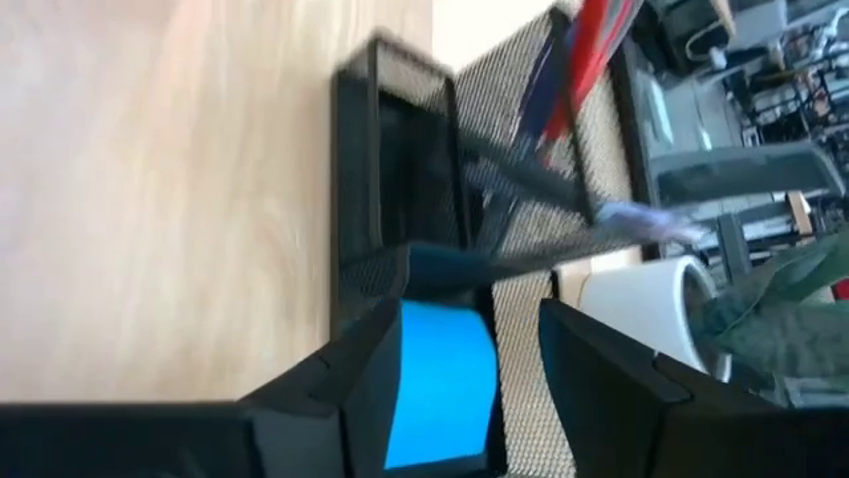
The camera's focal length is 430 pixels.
Would you need to slide right to line up with the white pot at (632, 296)? Write 1 for yes and 0 for no. 1
Quick one: depth of the white pot? 11.8 in.
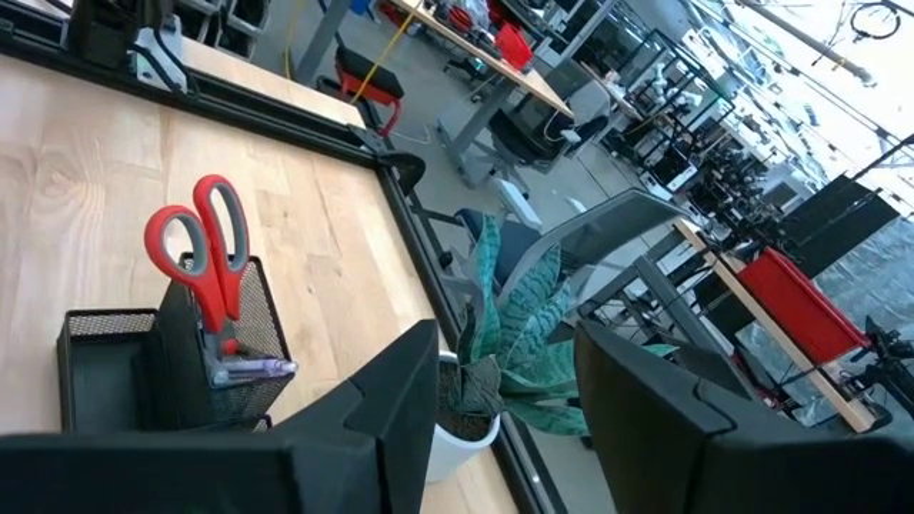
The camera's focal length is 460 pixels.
Would you need to slide right to line up with the white pot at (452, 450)? Write 1 for yes and 0 for no. 0
Quick one: depth of the red-handled scissors? 11.5 in.
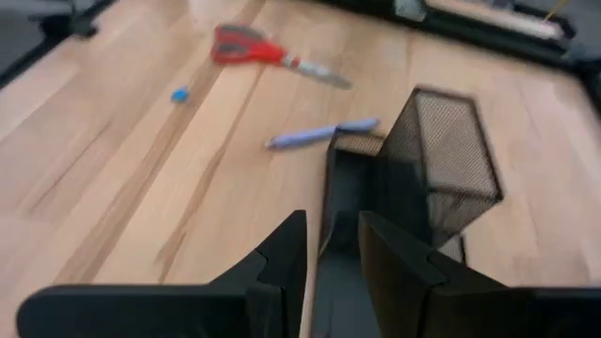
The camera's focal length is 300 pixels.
Would you need to slide right to line up with the blue marker at (299, 139)? Write 1 for yes and 0 for no. 0
Quick one: depth of the blue marker at (299, 139)? 12.5 in.
